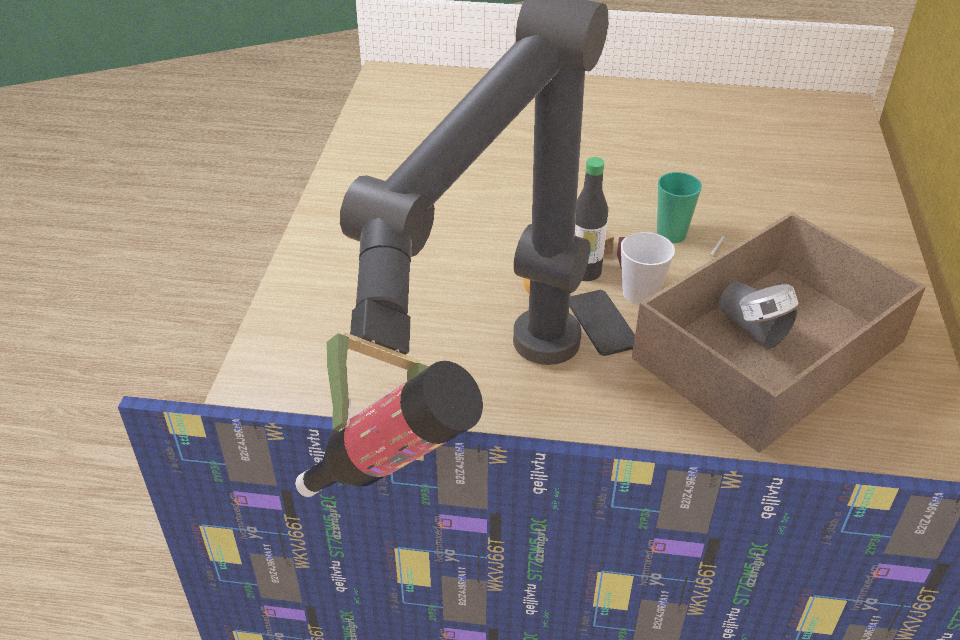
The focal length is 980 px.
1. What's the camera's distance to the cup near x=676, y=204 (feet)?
The cup near x=676, y=204 lies at roughly 5.8 feet from the camera.
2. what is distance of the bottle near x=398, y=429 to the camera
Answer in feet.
The camera is separated from the bottle near x=398, y=429 by 3.3 feet.
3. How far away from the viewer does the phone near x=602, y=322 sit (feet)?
The phone near x=602, y=322 appears at a camera distance of 5.4 feet.
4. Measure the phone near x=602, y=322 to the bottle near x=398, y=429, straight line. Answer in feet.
The straight-line distance between the phone near x=602, y=322 and the bottle near x=398, y=429 is 2.4 feet.
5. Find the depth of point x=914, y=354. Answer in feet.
In this image, the depth of point x=914, y=354 is roughly 5.3 feet.
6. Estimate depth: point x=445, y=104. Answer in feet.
Point x=445, y=104 is at a depth of 7.2 feet.
